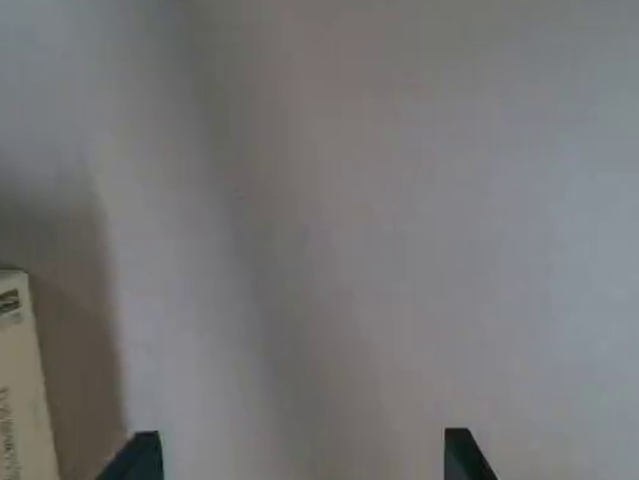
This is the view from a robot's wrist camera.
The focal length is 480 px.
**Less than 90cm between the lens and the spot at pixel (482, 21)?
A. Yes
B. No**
A. Yes

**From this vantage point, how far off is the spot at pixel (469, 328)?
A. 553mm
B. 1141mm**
A. 553mm

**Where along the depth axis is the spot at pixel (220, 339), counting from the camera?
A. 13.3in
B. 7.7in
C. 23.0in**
C. 23.0in

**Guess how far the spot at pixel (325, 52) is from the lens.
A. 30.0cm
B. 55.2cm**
B. 55.2cm

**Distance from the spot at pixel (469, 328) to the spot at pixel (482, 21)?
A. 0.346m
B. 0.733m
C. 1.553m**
A. 0.346m

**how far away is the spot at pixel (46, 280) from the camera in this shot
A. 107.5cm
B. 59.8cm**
B. 59.8cm

